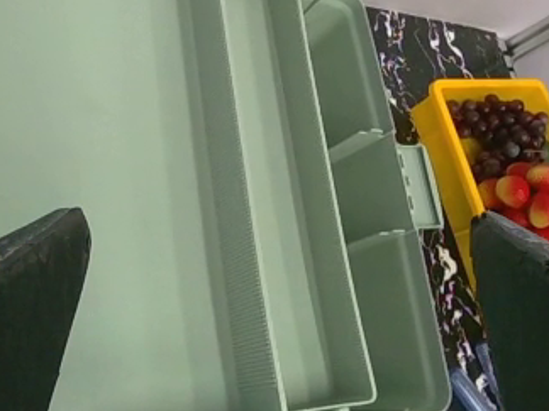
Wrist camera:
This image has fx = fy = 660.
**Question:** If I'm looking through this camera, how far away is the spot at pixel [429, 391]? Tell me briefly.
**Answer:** Approximately 60.1 centimetres.

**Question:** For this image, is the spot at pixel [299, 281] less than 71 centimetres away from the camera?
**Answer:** Yes.

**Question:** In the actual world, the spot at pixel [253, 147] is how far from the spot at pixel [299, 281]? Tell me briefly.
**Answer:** They're about 11.2 centimetres apart.

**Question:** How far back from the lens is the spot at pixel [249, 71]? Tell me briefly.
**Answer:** Maybe 55.6 centimetres.

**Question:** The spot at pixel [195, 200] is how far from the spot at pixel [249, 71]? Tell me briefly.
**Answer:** It's about 18.3 centimetres.

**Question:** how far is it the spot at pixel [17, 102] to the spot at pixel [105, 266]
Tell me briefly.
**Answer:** ~10.4 centimetres

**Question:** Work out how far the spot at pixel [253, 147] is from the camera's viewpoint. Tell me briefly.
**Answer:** Its depth is about 53.3 centimetres.

